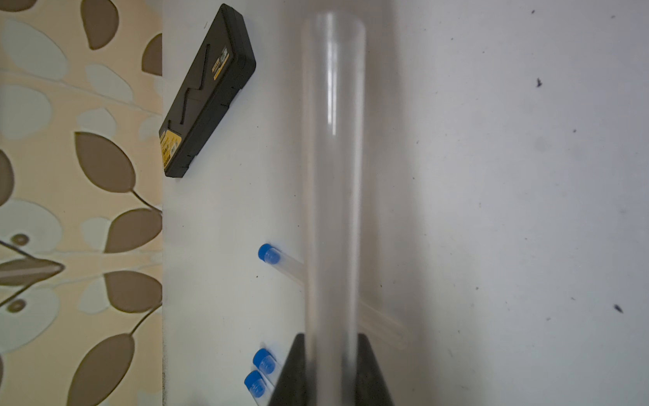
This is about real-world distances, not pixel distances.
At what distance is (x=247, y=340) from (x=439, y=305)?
8.91 inches

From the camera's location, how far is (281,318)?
10.12 inches

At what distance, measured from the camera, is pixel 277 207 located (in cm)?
26.7

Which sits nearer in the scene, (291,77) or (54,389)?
(291,77)

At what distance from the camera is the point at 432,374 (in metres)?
0.159

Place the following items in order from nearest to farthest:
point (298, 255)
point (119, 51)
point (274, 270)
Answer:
point (298, 255)
point (274, 270)
point (119, 51)

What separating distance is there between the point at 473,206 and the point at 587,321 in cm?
6.7

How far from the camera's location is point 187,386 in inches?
15.75

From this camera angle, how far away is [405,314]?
17.2cm

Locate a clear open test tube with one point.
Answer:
(333, 170)

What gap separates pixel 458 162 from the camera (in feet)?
0.497

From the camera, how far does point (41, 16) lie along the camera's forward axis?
0.444 meters

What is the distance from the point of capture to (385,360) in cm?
18.1

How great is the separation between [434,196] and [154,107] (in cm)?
60.2

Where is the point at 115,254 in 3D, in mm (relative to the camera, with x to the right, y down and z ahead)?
(-373, 86, 475)

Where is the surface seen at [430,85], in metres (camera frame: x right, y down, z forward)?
(0.068, -0.070, 0.164)

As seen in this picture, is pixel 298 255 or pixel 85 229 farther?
pixel 85 229

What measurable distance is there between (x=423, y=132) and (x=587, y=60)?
0.258 feet
